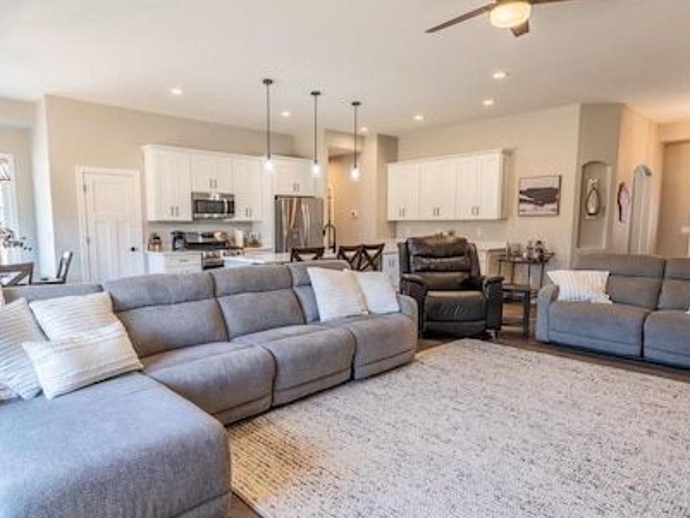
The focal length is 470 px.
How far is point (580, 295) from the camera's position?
189 inches

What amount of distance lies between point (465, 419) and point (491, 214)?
4.86 metres

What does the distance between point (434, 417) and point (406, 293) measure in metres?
2.19

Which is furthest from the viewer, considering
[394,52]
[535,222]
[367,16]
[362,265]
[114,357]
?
[535,222]

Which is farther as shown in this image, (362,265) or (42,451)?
(362,265)

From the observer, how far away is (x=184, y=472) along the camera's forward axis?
173cm

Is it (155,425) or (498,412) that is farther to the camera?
(498,412)

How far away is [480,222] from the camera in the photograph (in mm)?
7802

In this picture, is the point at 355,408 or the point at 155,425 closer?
the point at 155,425

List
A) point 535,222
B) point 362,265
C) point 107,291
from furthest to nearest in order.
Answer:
1. point 535,222
2. point 362,265
3. point 107,291

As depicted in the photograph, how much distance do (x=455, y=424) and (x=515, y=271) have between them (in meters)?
5.04

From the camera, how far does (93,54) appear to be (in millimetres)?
4109

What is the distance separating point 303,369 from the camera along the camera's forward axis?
312 centimetres

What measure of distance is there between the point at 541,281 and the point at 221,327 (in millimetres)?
5476

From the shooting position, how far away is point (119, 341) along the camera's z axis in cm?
245

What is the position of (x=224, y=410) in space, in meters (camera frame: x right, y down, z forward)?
(-0.72, 0.90, 2.68)

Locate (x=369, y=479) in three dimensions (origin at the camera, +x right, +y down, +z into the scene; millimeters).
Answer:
(110, 1087, 2284)

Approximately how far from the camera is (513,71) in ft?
16.7

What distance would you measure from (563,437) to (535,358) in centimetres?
160

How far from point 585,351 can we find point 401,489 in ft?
10.5

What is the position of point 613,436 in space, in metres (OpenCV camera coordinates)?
(1.56, 1.04, 2.82)

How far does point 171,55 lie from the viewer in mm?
4251

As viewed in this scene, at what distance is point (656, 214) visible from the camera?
28.6 ft
